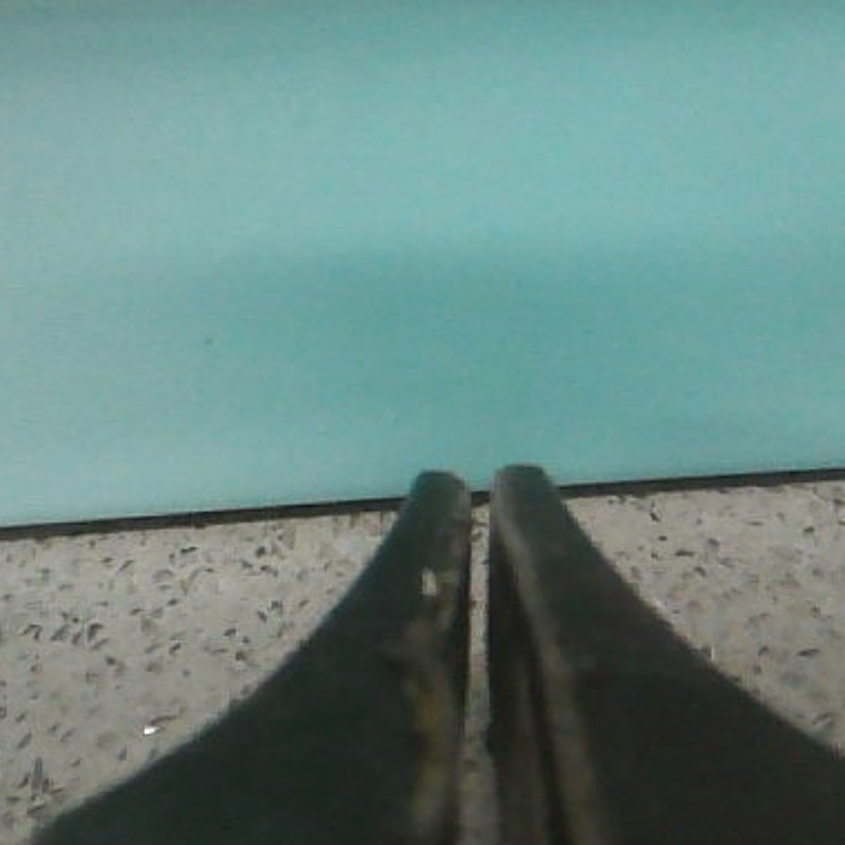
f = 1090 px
To aim at the blue box near (430, 179), where should the TCP go, across and up or down? Round it. Answer: The sideways and vertical offset from the gripper's axis to the blue box near (430, 179) is 0 cm to the left and 4 cm up.
What is the remaining forward travel for the fingers to reach the blue box near (430, 179)? Round it. Answer: Along the gripper's pointing direction, the blue box near (430, 179) lies ahead of the fingertips by 4 cm.
